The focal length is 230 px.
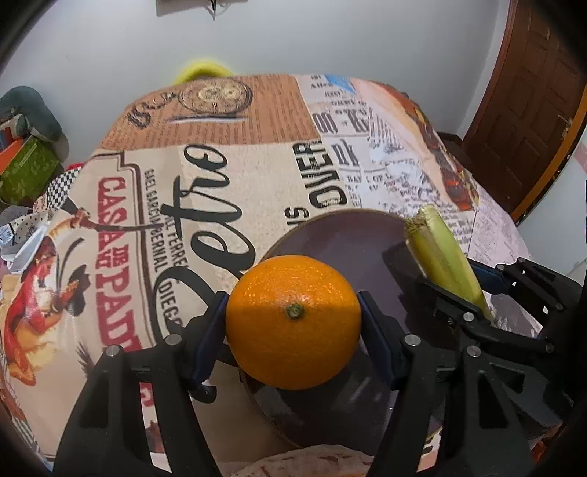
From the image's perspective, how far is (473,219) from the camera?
0.755ft

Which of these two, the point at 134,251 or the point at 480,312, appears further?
the point at 134,251

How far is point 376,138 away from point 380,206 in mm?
129

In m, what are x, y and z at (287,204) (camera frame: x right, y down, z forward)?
(-0.007, -0.032, 0.225)

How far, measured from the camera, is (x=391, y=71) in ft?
3.329

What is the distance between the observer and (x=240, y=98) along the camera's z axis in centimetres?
32.8

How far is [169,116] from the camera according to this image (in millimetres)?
266

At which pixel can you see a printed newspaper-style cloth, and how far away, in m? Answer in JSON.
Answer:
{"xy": [206, 161], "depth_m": 0.248}

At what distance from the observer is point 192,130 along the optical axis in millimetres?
266

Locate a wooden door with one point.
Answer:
(525, 106)

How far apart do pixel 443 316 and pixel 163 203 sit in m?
0.264

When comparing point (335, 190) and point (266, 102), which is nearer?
point (335, 190)

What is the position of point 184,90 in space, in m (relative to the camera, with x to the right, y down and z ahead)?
(-0.193, -0.255, 0.302)

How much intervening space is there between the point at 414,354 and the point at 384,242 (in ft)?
0.413

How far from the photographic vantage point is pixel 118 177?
208 mm

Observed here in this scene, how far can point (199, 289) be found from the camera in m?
0.155

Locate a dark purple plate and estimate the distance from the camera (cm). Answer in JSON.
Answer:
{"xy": [352, 235], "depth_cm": 17.7}

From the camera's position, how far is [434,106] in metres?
1.292

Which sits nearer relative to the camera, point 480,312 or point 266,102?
point 480,312

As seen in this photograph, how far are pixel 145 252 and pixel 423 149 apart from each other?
0.374 m
